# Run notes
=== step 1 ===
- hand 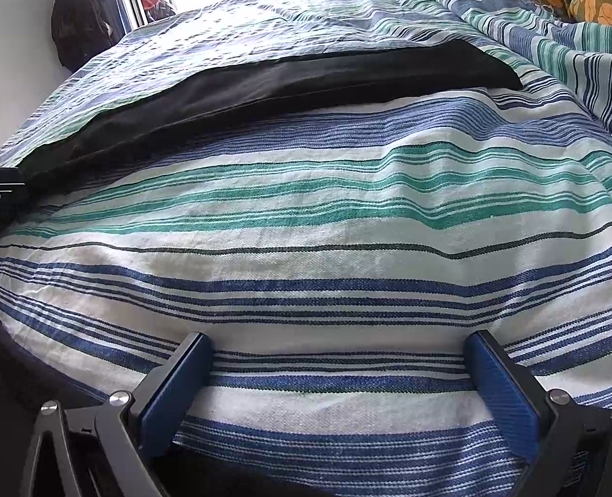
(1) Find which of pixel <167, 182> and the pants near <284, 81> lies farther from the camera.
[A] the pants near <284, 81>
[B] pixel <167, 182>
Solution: A
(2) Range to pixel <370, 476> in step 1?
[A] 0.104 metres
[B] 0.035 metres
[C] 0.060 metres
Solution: C
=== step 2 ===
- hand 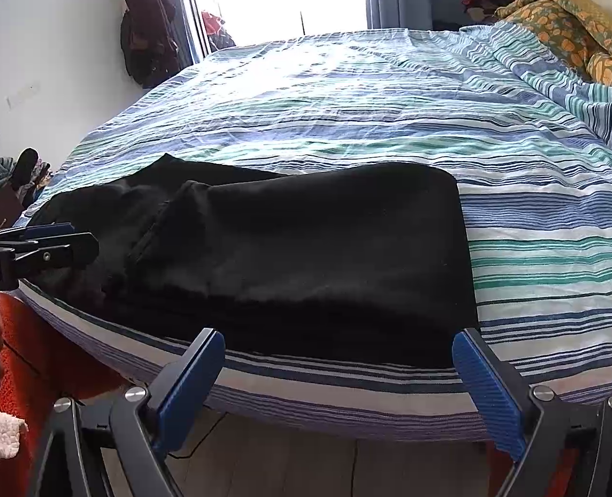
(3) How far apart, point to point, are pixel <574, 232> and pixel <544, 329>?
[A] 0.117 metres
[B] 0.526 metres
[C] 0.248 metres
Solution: A
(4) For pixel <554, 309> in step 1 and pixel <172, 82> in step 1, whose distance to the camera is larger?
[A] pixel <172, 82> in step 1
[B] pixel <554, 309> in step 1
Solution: A
